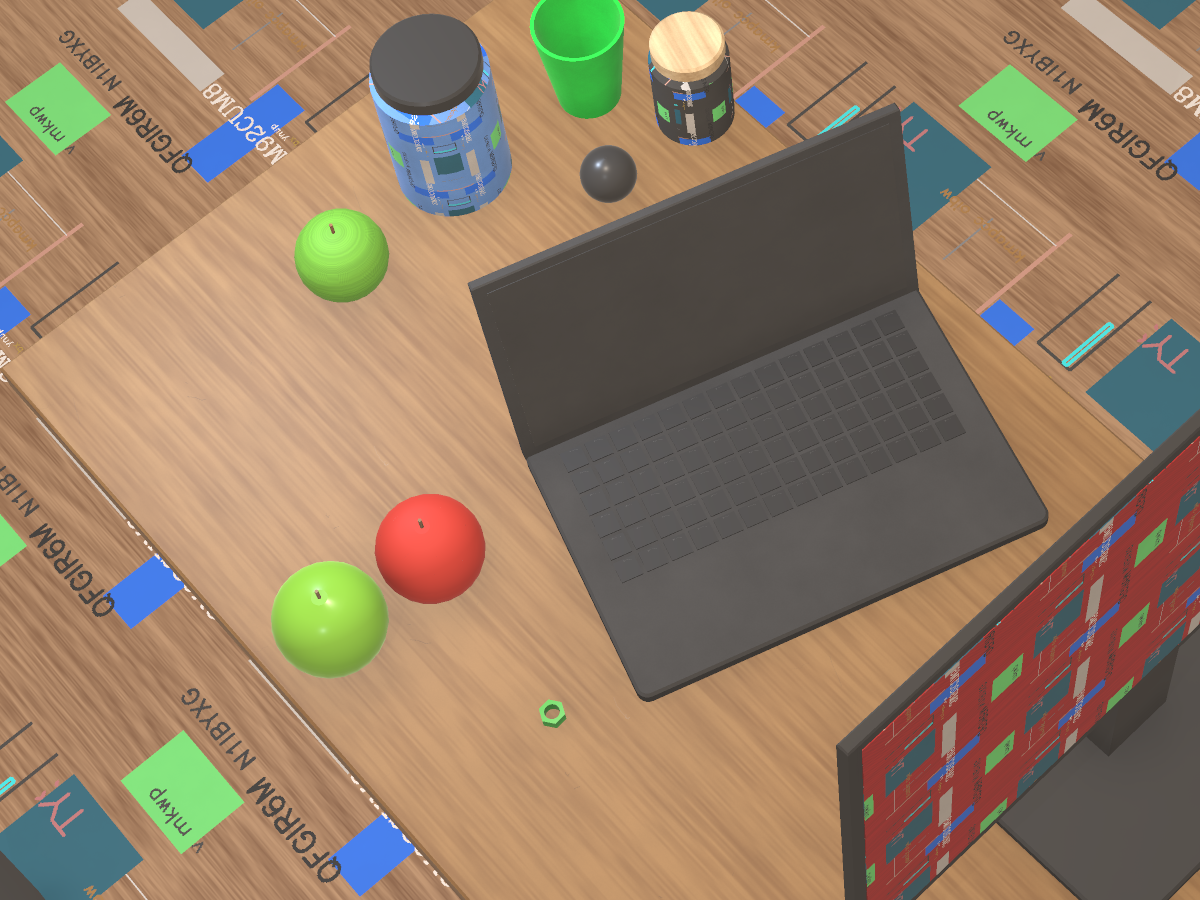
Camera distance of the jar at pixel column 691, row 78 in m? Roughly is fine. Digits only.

1.9

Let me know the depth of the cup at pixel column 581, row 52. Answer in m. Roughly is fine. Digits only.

2.0

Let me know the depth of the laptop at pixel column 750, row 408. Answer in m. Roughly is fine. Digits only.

1.8

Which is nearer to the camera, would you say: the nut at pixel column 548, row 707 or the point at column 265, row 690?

nut at pixel column 548, row 707

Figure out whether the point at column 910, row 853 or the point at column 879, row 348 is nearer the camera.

point at column 910, row 853

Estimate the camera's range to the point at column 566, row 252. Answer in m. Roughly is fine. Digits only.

1.7

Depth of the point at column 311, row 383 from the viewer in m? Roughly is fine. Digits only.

1.9

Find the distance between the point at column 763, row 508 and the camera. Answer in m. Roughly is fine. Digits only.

1.8

